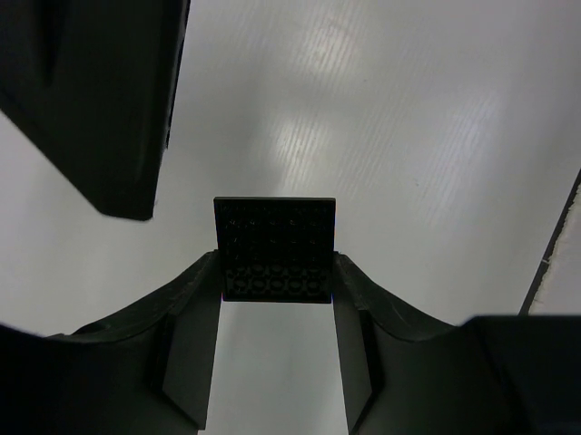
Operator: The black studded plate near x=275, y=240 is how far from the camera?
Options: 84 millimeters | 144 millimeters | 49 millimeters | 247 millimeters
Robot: 144 millimeters
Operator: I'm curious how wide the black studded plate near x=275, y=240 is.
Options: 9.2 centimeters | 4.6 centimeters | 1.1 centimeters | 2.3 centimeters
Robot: 4.6 centimeters
